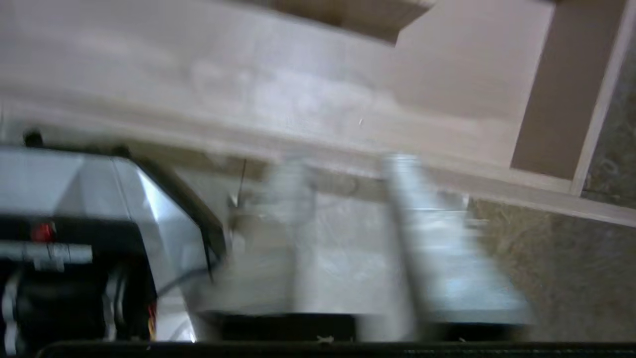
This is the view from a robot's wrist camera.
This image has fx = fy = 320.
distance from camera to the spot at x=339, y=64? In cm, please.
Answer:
45.5 centimeters from the camera.
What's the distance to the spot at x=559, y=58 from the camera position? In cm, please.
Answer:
About 44.4 centimeters.
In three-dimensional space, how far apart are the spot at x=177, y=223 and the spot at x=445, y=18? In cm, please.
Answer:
Just about 50.2 centimeters.
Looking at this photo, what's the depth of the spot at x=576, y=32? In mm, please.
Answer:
The spot at x=576, y=32 sits about 423 millimeters away.
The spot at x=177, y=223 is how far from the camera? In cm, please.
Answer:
The depth is 49.0 centimeters.
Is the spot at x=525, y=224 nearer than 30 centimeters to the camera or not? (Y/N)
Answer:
N
